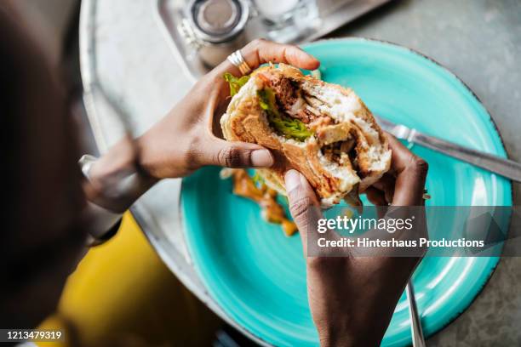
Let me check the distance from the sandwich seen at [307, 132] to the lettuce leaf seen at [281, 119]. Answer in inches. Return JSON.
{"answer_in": 0.8}

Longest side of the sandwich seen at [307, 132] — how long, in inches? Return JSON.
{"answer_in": 4.7}

